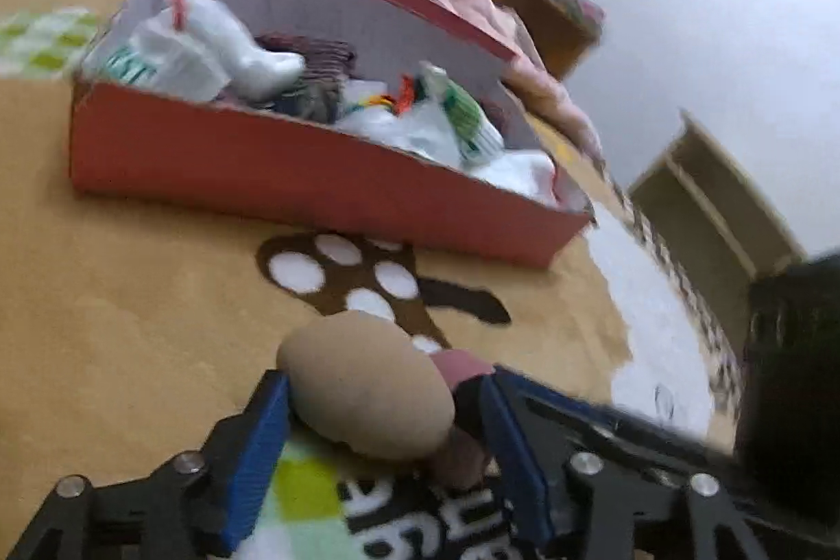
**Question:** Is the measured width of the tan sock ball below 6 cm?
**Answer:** yes

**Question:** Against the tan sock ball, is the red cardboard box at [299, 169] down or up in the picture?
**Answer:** up

